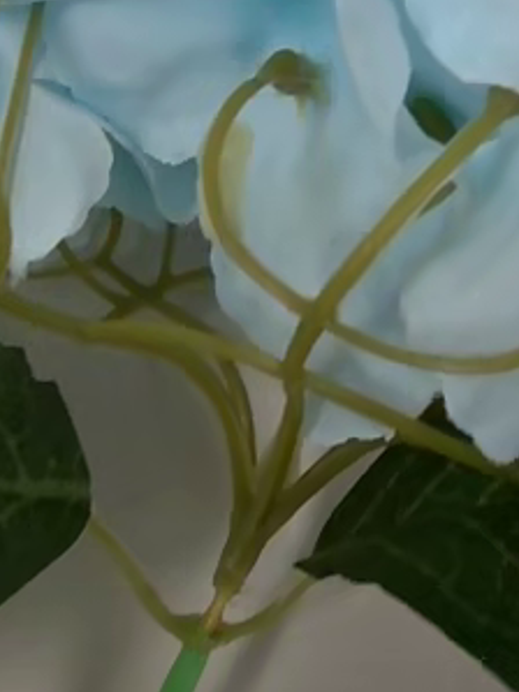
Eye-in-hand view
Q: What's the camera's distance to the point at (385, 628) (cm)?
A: 13.6 cm
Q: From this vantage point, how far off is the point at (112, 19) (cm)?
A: 8.9 cm
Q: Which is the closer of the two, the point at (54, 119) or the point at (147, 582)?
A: the point at (54, 119)
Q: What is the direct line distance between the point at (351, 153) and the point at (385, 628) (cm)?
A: 8.1 cm
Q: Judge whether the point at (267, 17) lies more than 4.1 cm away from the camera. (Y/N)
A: Y
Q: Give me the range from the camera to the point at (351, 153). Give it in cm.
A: 8.3 cm
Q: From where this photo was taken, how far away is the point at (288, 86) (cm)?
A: 8.6 cm
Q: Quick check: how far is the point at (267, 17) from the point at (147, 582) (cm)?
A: 8.6 cm
